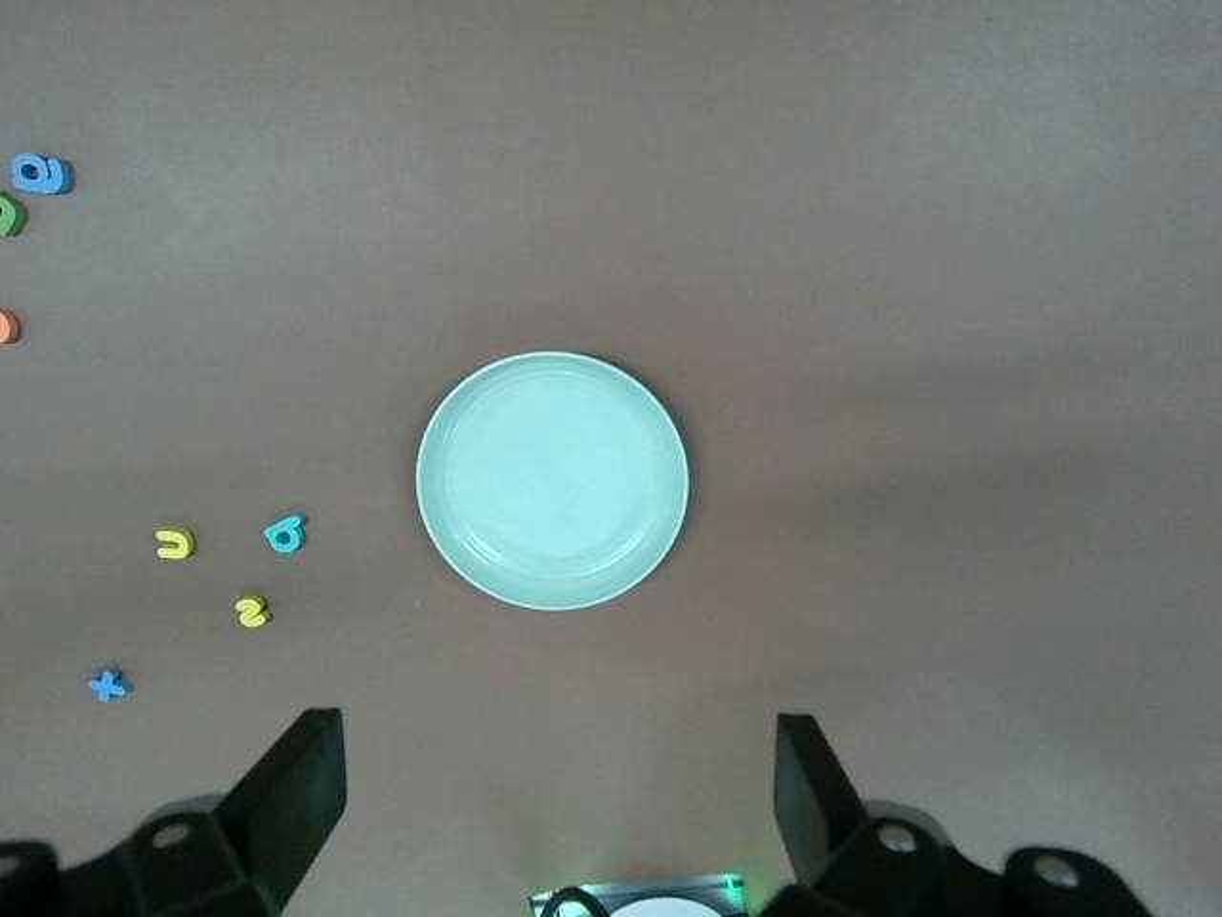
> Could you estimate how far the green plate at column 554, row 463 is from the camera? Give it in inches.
21.9in or so.
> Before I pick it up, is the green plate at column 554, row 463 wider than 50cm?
no
